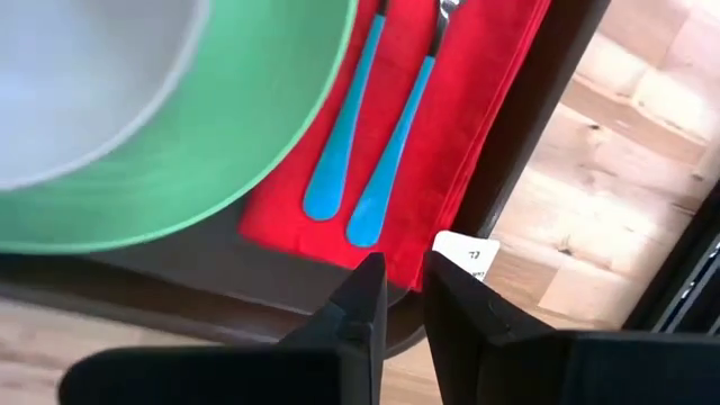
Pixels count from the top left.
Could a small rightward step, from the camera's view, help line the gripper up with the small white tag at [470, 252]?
yes

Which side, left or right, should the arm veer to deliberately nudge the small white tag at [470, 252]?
right

